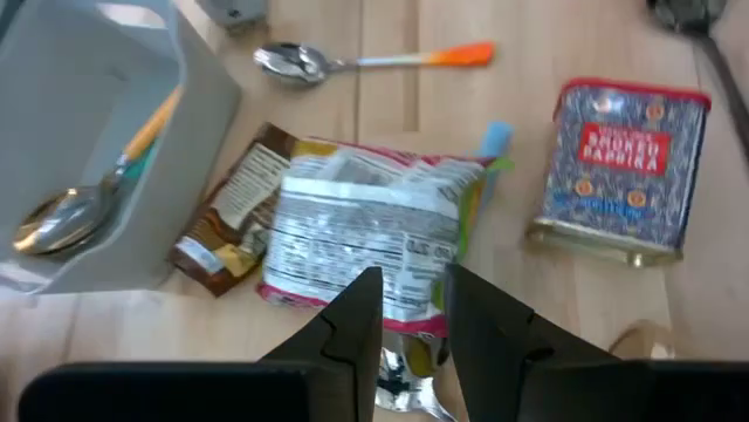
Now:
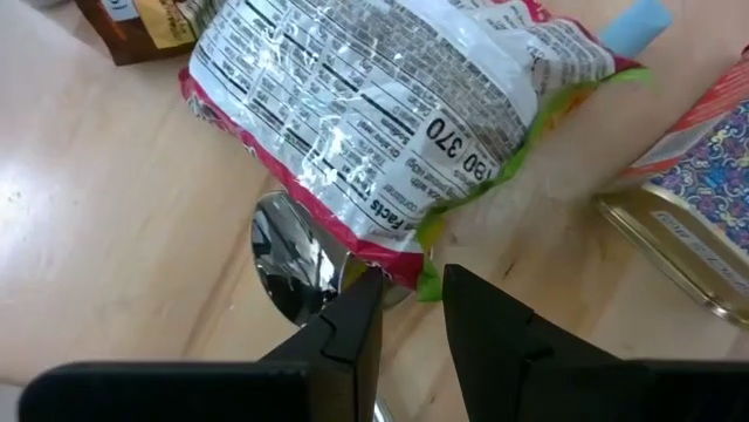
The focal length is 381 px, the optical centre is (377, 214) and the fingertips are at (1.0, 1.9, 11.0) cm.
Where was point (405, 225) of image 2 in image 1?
[423, 302]
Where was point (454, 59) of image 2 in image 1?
[401, 209]
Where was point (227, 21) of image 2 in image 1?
[278, 246]
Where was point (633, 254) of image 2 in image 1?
[572, 254]
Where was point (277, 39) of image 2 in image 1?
[310, 243]
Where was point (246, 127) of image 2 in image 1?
[313, 296]
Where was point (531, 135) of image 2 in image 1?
[463, 221]
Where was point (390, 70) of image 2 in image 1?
[375, 231]
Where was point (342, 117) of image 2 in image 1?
[363, 264]
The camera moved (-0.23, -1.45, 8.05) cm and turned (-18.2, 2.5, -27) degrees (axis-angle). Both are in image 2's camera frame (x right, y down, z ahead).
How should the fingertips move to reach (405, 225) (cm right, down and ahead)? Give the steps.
Same point in image 1: (423, 302)
Lens distortion: small
Without the rotation = (423, 302) rotated by (18.2, -2.5, 27) degrees = (390, 191)
Shift in y = 191 − 225 = -34 px
Pixels from centre = 191 − 214 = -23 px
Depth = (focal length × move down − pixels from centre × move ahead) ÷ shift = (381 × (-1.45) − (-23) × 8.05) ÷ (-34) = (-552.45 − (-185.15)) ÷ (-34) = -367.3 ÷ (-34) = 10.8 cm
Right of the camera = (x − centre x) × depth ÷ focal length = (405 − 377) × 10.8 ÷ 381 = 0.8 cm
Down from the camera = (y − centre y) × depth ÷ focal length = (225 − 214) × 10.8 ÷ 381 = 0.3 cm
Offset = (right, down, depth) − fingertips = (0.8, 0.3, 10.8) − (1.0, 1.9, 11.0) = (-0.2, -1.6, -0.2) cm
Between the fingers? maybe
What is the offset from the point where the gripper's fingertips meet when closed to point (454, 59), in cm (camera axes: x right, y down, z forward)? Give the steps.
Same point in image 1: (401, 209)
Lens distortion: small
Without the rotation = (401, 209) rotated by (18.2, -2.5, 27) degrees = (414, 96)
Shift in x = 414 − 454 = -40 px
Pixels from centre = 414 − 377 = 37 px
Depth = (focal length × move right − pixels from centre × move ahead) ÷ shift = (381 × (-0.23) − 37 × 8.05) ÷ (-40) = (-87.63 − 297.85) ÷ (-40) = -385.48 ÷ (-40) = 9.6 cm
Right of the camera = (x − centre x) × depth ÷ focal length = (454 − 377) × 9.6 ÷ 381 = 1.9 cm
Down from the camera = (y − centre y) × depth ÷ focal length = (59 − 214) × 9.6 ÷ 381 = -3.9 cm
Offset = (right, down, depth) − fingertips = (1.9, -3.9, 9.6) − (1.0, 1.9, 11.0) = (0.9, -5.8, -1.4) cm
Between the fingers? no
